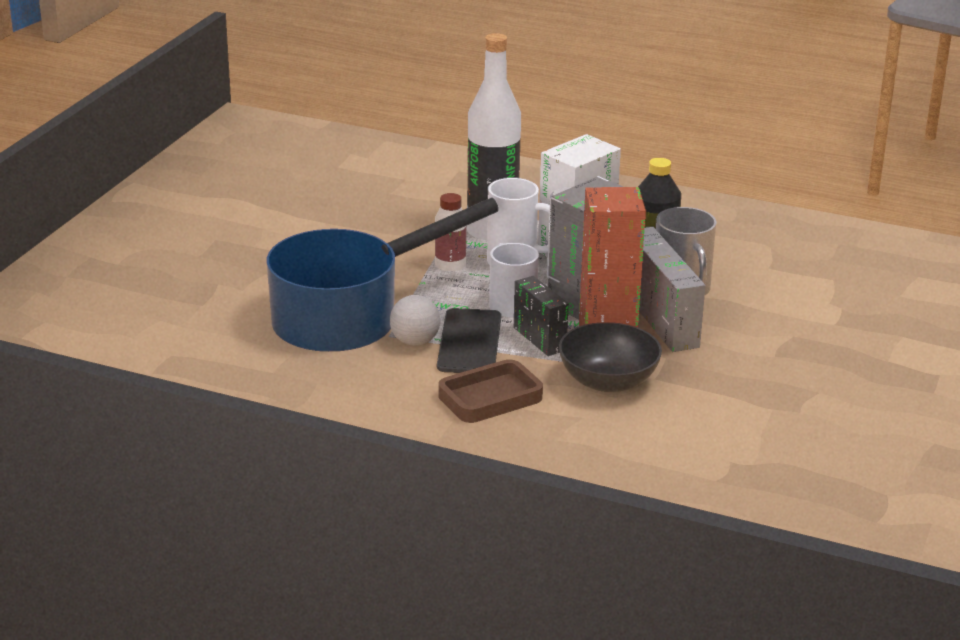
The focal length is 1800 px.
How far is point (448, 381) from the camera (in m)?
2.270
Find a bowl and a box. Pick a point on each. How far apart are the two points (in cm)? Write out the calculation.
Bowl: pixel (609, 355), depth: about 234.4 cm
Box: pixel (670, 294), depth: about 234.7 cm
Offset across the image: about 11.3 cm
Depth offset = 234.7 - 234.4 = 0.3 cm
Straight-line distance = sqrt(offset across the image^2 + depth offset^2) = sqrt(11.3^2 + 0.3^2) = 11.3 cm
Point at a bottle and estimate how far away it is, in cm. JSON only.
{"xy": [452, 241], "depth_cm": 253.3}
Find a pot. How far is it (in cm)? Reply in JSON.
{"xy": [340, 267], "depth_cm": 248.3}
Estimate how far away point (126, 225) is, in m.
2.664
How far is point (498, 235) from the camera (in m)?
2.535
